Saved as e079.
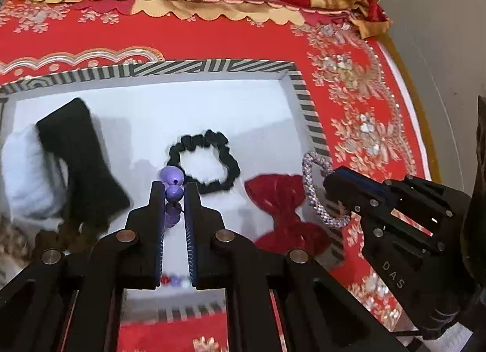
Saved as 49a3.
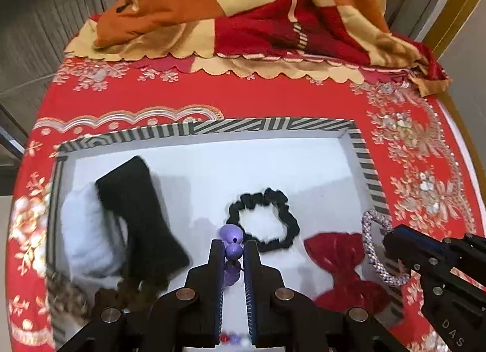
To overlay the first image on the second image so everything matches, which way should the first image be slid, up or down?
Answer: Down.
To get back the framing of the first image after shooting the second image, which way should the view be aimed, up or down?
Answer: Down.
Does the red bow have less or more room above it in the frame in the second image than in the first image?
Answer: More.
